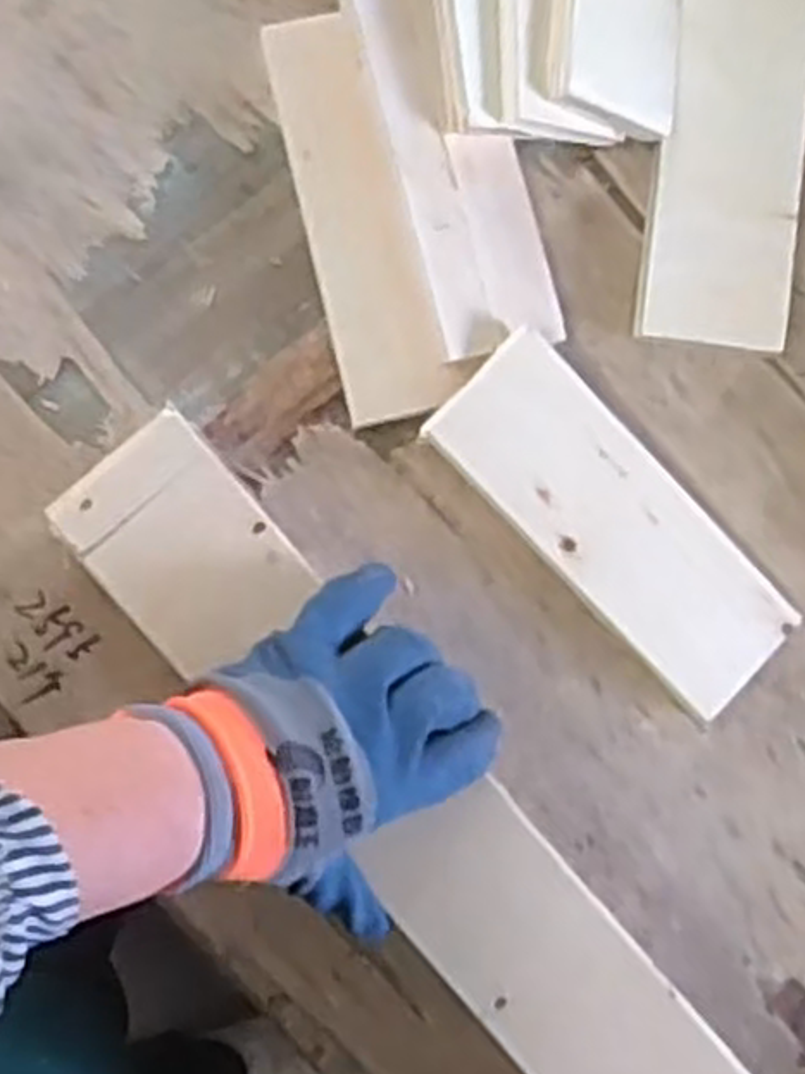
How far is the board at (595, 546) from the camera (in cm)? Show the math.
Edge pixels: (470, 378), (760, 670)
Real size: about 19.6 cm
Size in pixels = sqrt((760 - 470)^2 + (670 - 378)^2) = 412 px
Focal length: about 1240 px
Distance = focal length * real size / size in pixels = 1240 * 19.6 / 412 = 59.0 cm
